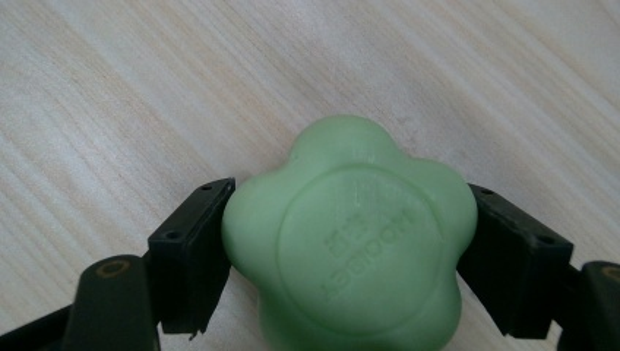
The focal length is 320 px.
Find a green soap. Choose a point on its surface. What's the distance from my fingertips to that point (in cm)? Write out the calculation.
Where the fingertips would meet: pixel (334, 193), depth ≈ 11.2 cm
Green soap: pixel (350, 225), depth ≈ 6.2 cm
Forward = object depth - fingertip depth = 6.2 - 11.2 = -5.0 cm
Right of the fingertips ≈ -0.1 cm
Down from the fingertips ≈ 0.3 cm
Straight-line distance = sqrt(forward^2 + right^2 + down^2) = sqrt((-5.0)^2 + (-0.1)^2 + 0.3^2) = 5.0 cm
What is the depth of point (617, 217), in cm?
11.6
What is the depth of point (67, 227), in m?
0.103
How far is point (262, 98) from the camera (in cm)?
10.9
